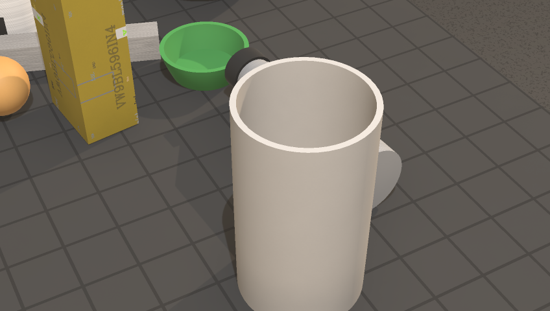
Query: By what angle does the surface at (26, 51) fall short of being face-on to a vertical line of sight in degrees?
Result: 90
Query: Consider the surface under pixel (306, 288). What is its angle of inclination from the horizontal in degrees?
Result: 90
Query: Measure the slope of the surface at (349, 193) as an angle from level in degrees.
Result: 90
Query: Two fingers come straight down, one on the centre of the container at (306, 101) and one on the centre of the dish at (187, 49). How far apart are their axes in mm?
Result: 201
